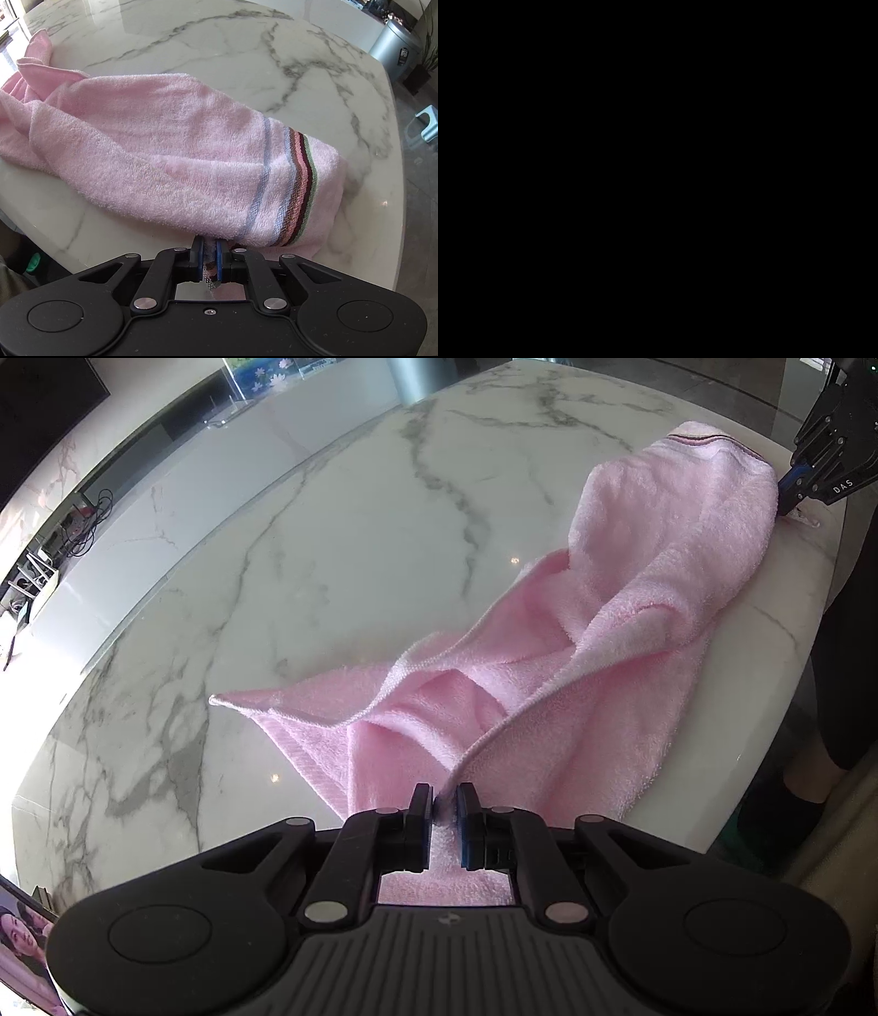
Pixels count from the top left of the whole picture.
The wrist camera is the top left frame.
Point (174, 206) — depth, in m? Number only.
0.142

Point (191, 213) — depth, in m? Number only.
0.140

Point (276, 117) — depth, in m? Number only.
0.246

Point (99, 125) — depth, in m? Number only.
0.190

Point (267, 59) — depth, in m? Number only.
0.291

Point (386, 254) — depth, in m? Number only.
0.196

